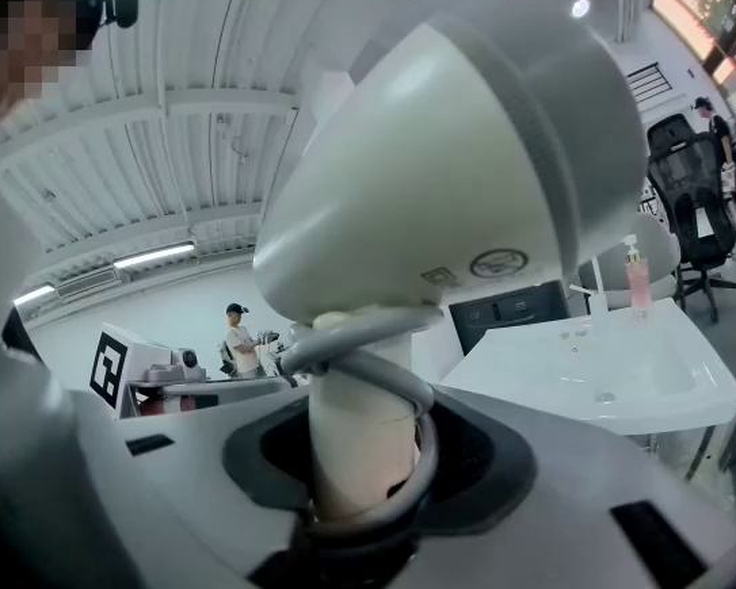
Quick sanity check: the point at <545, 389> more than 20 centimetres out from the camera? Reply YES or NO.
YES
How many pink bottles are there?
One
Looking at this photo, is the point at <361, 446> farther from the camera than the white hair dryer at <453, 168>? Reply YES or NO.
YES
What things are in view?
A hair dryer with its cord wrapped around the handle, a white sink, a pump bottle of pink liquid, a black office chair, ceiling lights and a few people.
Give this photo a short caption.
Close-up of a hair dryer in a bright workspace
What's the camera depth reading for the point at <277, 188> in cm?
Approx. 237.9 centimetres
I'm wondering how far the point at <279, 126> is from the white hair dryer at <453, 168>. Report lengths in cm.
Approx. 240.4 centimetres
